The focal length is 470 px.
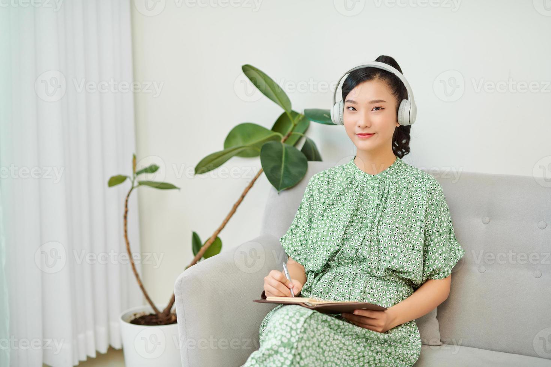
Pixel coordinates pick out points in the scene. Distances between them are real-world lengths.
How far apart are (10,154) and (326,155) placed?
4.10 ft

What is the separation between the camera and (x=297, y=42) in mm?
2057

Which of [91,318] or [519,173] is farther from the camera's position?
[91,318]

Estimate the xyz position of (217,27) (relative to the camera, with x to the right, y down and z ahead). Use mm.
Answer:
(-268, -722, 2199)

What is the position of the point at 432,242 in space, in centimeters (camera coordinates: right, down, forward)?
(44, 17, 134)

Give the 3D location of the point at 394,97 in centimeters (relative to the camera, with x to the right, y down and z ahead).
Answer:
(34, -24, 135)

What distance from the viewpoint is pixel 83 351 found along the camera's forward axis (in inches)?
82.0

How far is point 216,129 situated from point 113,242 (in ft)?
2.37

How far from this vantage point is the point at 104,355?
2256 mm

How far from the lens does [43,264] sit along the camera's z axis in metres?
1.89

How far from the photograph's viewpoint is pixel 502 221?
143 cm

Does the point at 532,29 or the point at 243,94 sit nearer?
the point at 532,29

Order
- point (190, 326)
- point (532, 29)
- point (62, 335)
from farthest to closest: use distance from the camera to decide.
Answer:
point (62, 335)
point (532, 29)
point (190, 326)

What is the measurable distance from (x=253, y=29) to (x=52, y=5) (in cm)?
82

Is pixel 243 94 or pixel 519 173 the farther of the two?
pixel 243 94

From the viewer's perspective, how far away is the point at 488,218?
145cm

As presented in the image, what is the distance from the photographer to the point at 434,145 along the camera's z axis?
6.05ft

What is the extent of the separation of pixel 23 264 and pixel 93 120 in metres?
0.67

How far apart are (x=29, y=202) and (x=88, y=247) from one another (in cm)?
36

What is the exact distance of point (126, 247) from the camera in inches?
87.9

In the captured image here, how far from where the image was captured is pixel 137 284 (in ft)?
7.87

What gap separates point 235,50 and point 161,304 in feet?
4.44

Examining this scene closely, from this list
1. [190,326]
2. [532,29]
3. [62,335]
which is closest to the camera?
[190,326]
